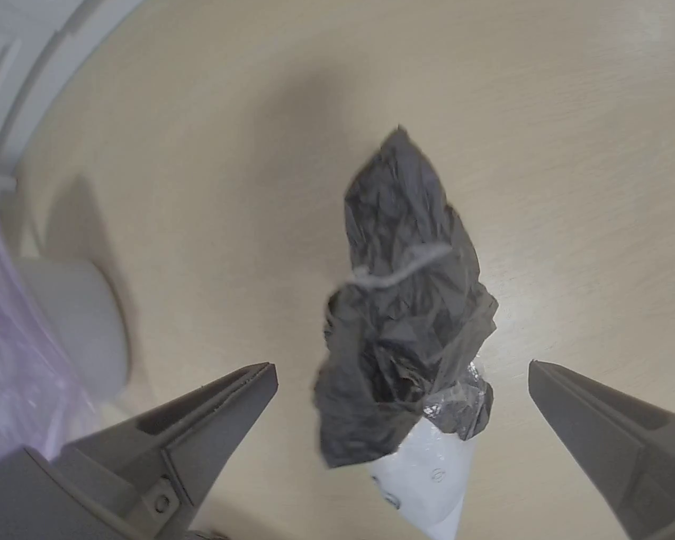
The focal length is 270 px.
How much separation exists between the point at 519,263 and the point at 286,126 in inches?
8.20

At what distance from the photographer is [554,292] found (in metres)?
0.158

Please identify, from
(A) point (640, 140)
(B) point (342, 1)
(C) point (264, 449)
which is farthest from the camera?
(C) point (264, 449)

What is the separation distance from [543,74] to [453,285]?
197mm

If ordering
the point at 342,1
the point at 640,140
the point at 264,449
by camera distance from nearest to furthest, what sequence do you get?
the point at 640,140 → the point at 342,1 → the point at 264,449

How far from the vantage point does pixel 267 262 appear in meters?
0.223

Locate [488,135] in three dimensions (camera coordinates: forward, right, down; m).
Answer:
(0.160, 0.105, -0.095)

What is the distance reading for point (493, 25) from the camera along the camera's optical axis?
144 millimetres

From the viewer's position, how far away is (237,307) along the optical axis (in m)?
0.237

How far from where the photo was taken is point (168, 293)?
26.5 centimetres

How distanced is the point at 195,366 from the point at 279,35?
0.323 m

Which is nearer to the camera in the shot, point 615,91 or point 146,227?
point 615,91

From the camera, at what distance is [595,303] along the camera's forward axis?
0.486 feet

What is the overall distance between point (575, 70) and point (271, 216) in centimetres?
27.7

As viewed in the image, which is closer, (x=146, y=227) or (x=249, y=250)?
(x=249, y=250)

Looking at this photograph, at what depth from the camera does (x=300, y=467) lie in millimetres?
241

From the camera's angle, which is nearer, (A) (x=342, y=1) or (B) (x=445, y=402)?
(B) (x=445, y=402)

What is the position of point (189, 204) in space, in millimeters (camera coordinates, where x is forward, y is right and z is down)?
(245, -141, -57)

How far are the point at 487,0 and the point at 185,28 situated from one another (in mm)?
334

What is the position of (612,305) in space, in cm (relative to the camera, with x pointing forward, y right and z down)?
(14.3, 20.3, 3.5)

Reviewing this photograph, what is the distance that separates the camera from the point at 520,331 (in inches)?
6.65

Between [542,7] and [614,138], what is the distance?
0.442 feet

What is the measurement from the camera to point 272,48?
20.5 centimetres
